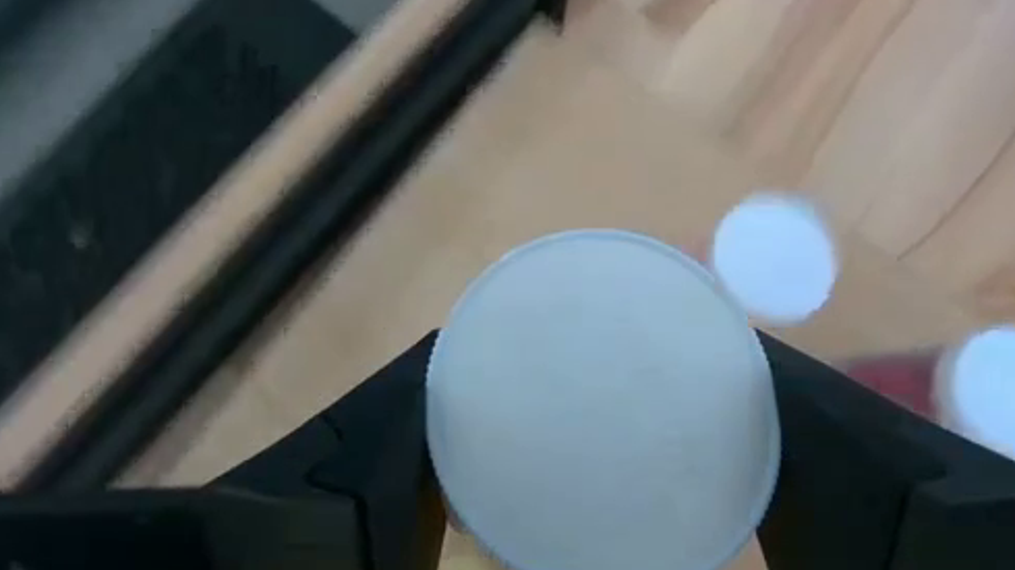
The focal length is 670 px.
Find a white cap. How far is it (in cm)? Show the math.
Pixel: (771, 255)
Opposite edges: (738, 207), (818, 308)
Apparent size = sqrt((818 - 738)**2 + (308 - 207)**2) = 129 px
True size ~ 2.6 cm
Distance from the camera = focal length * true size / apparent size = 670 * 2.6 / 129 = 13.5 cm
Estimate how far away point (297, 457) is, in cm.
6.4
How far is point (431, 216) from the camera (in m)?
0.20
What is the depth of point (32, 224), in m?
0.52
